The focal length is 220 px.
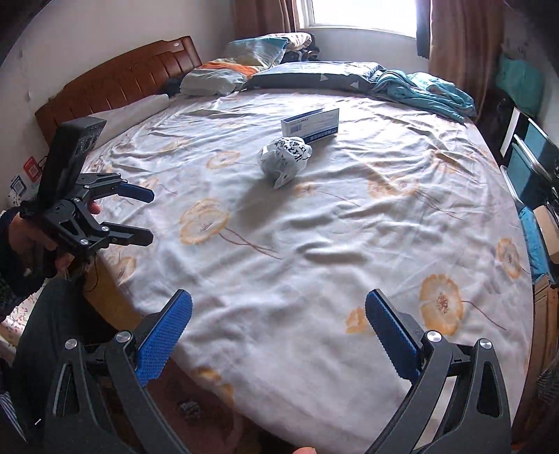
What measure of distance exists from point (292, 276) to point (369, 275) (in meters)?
0.085

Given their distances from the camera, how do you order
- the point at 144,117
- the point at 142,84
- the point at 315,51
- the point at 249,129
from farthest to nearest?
the point at 315,51 → the point at 142,84 → the point at 144,117 → the point at 249,129

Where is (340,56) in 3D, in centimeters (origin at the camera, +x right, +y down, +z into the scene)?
(59.9, -165.4, 144.3)

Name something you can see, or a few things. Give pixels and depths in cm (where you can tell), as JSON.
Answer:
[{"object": "blue-and-white carton box", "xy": [310, 125], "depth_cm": 39.1}, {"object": "teal blanket", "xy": [429, 93], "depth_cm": 56.6}, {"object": "wooden headboard", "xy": [115, 79]}]

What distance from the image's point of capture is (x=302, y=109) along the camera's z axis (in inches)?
23.15

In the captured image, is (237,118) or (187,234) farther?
(237,118)

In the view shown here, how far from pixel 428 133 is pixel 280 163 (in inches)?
17.34

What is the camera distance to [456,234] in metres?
0.228

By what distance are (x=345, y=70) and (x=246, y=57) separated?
2.502 feet

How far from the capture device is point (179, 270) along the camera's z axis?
0.840 ft

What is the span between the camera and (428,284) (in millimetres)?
195

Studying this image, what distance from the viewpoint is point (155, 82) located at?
3.971 feet

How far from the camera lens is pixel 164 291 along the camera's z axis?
0.240m

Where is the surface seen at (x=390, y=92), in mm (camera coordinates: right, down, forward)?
(429, -525, 597)

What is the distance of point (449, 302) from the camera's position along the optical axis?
0.175m

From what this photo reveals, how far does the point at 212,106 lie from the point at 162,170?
1.906 feet

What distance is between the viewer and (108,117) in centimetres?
93.0

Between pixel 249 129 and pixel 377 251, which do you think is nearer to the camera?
pixel 377 251
